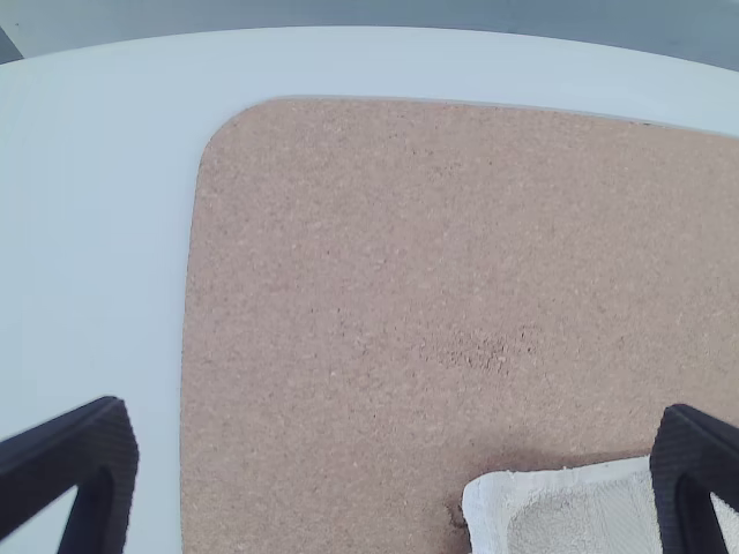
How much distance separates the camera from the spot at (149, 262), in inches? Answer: About 10.5 inches
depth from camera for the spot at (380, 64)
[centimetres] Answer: About 29.6 centimetres
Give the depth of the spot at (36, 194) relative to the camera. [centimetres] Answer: About 27.1 centimetres
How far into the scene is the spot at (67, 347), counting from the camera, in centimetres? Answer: About 25.7 centimetres
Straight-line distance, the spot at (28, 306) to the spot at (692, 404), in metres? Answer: About 0.322 metres
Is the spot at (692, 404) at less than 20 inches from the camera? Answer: Yes
